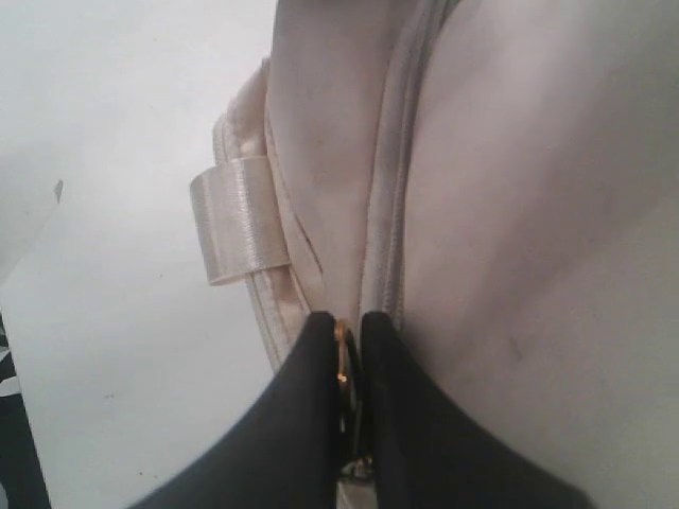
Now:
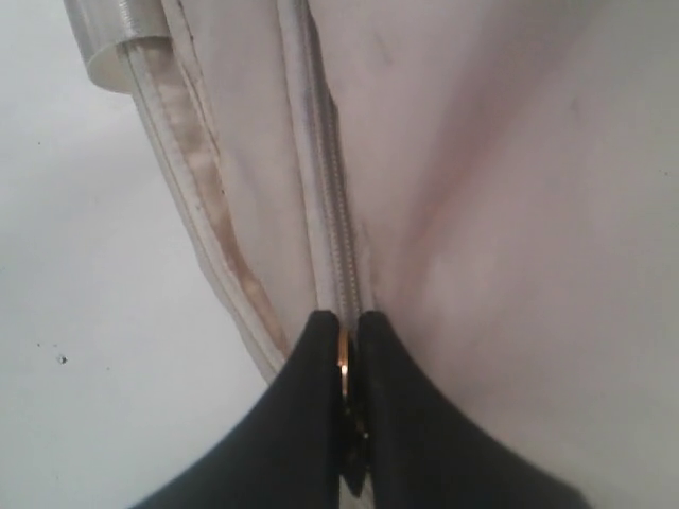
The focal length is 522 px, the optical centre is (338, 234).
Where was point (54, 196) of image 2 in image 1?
[165, 335]
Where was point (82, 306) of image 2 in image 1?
[179, 447]
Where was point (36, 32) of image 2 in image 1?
[165, 182]
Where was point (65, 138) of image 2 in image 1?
[180, 280]
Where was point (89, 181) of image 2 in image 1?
[198, 322]
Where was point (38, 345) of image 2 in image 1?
[136, 481]
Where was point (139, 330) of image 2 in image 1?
hidden
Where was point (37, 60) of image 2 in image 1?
[164, 208]
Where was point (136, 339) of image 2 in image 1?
hidden
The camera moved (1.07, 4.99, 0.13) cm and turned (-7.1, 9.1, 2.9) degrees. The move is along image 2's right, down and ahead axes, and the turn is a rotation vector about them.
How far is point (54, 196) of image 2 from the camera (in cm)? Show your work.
In image 1: (165, 335)
Lens distortion: small
Corrected for the turn = (165, 335) rotated by (7.1, -9.1, -2.9) degrees = (75, 285)
Disparity in y = 285 - 196 = 89 px
Pixels from centre = 285 - 234 = 51 px
Depth = (focal length · move down - pixels from centre · move ahead) / disparity = (522 · 4.99 - 51 · 0.13) / 89 = (2604.78 - 6.63) / 89 = 2598.15 / 89 = 29.2 cm
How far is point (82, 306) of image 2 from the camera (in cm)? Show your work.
In image 1: (179, 447)
Lens distortion: small
Corrected for the turn = (179, 447) rotated by (7.1, -9.1, -2.9) degrees = (102, 395)
Disparity in y = 395 - 306 = 89 px
Pixels from centre = 395 - 234 = 161 px
Depth = (focal length · move down - pixels from centre · move ahead) / disparity = (522 · 4.99 - 161 · 0.13) / 89 = (2604.78 - 20.93) / 89 = 2583.85 / 89 = 29.0 cm
